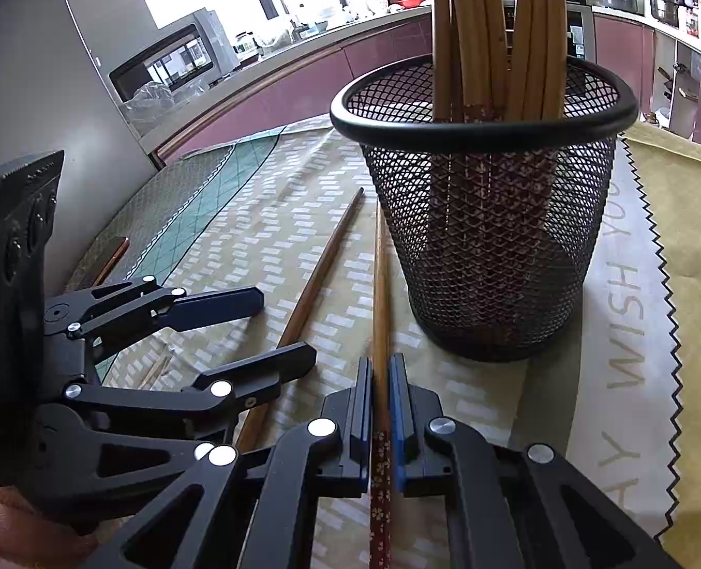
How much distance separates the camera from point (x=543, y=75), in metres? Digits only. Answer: 0.073
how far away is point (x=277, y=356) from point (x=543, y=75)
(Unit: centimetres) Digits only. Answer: 14.6
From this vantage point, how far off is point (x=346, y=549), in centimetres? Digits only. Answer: 8.6
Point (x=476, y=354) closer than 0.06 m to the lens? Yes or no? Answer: No
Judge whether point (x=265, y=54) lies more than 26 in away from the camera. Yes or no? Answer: Yes
